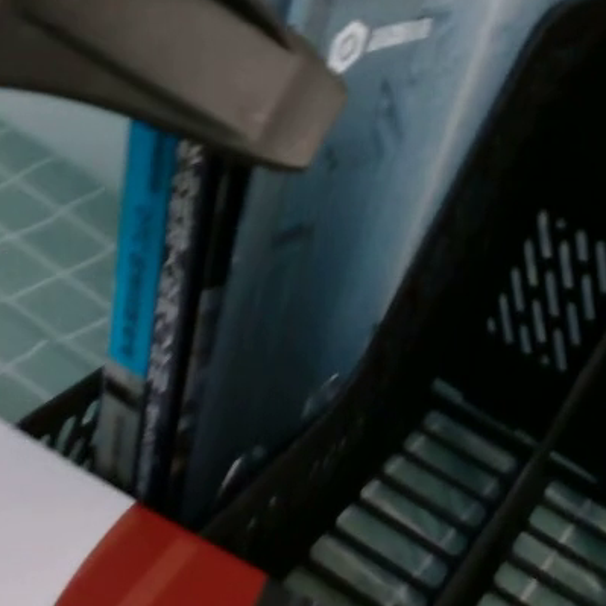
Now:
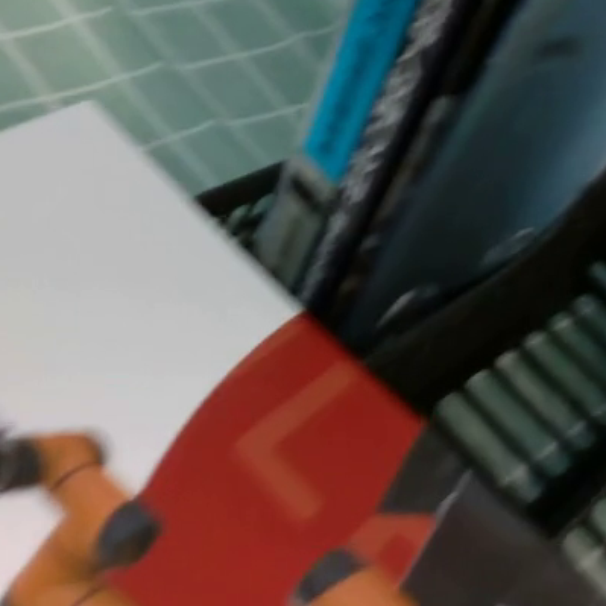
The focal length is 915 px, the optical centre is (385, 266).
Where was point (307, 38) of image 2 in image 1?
hidden
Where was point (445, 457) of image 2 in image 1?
[290, 599]
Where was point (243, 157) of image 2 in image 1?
[83, 366]
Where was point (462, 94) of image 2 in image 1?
[221, 286]
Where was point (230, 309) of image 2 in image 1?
[64, 520]
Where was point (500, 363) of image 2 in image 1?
[365, 495]
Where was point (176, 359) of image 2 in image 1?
[18, 581]
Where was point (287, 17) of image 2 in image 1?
[106, 226]
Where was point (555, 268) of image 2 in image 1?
[379, 398]
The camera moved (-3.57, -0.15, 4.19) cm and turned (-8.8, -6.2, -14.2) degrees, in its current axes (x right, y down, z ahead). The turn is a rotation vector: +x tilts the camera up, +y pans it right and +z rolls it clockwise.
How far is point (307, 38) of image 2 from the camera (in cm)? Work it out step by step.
In image 1: hidden, so can't triangulate
Depth by eye ≈ 57.8 cm
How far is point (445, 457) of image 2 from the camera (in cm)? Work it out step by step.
In image 1: (290, 599)
Lens distortion: small
With the camera's turn undone = (290, 599) rotated by (8.8, 6.2, 14.2) degrees = (332, 427)
Disparity in x = 332 − 445 = -113 px
Pixels from centre = 332 − 385 = -53 px
Depth = (focal length × move right − pixels from centre × move ahead) ÷ disparity = (915 × (-3.57) − (-53) × 4.19) ÷ (-113) = (-3266.55 − (-222.07)) ÷ (-113) = -3044.48 ÷ (-113) = 26.9 cm
